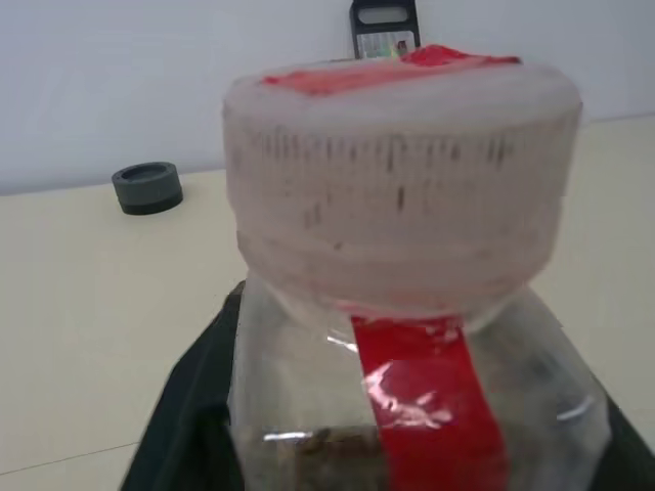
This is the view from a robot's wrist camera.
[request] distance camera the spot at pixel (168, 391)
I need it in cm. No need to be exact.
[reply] 7 cm
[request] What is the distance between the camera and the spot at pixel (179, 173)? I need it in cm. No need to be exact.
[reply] 52 cm
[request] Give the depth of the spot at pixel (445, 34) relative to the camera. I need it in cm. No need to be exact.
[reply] 53 cm
